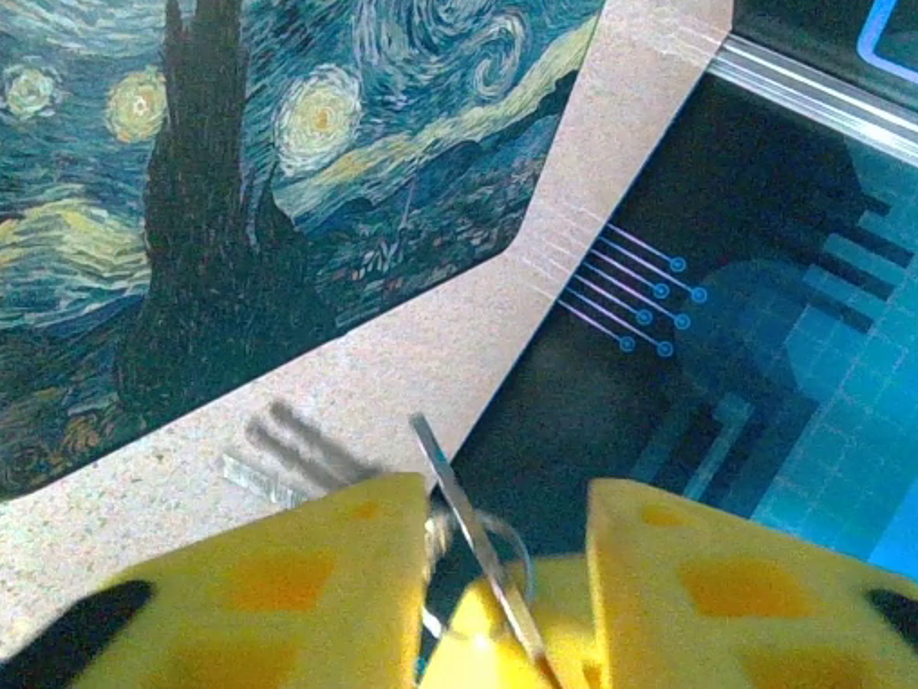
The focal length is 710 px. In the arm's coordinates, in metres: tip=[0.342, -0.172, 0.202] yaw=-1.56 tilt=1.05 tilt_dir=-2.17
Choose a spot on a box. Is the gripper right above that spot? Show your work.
Box: pixel (190, 93)
Spot straight below the gripper: (39, 166)
Error right in the image ≈ 0.033 m
Error up in the image ≈ -0.007 m (as if seen from straight overhead; perspective puts the point's pixel above the landing spot)
Image right, in the arm's axes = (cos(yaw), sin(yaw)) = (cos(-1.56), sin(-1.56)) = (0.011, -1.000)
Image up, in the arm's axes = (-sin(yaw), cos(yaw)) = (1.000, 0.011)
Move = error right · image right + error up · image up = 0.033 · (0.011, -1.000) + (-0.007) · (1.000, 0.011) = (-0.007, -0.033) m
New position = tip + move = (0.342, -0.172) + (-0.007, -0.033) = (0.335, -0.205) m
Length of the move = √((-0.007)² + (-0.033)²) = 0.034 m
Lined up (within 0.02 m)? 0.034 ≥ 0.02, so no
